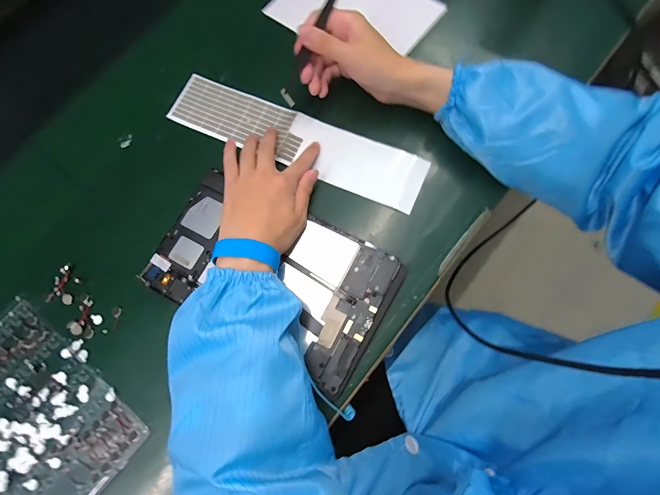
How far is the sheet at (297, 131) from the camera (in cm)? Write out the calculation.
Opposite edges: (179, 94), (421, 188)
Actual size ≈ 31.3 cm
Size in the image = sqrt((421 - 179)^2 + (188 - 94)^2) = 260 px
Focal length ≈ 330 px
Distance from the camera = focal length * actual size / size in the image = 330 * 31.3 / 260 = 39.7 cm
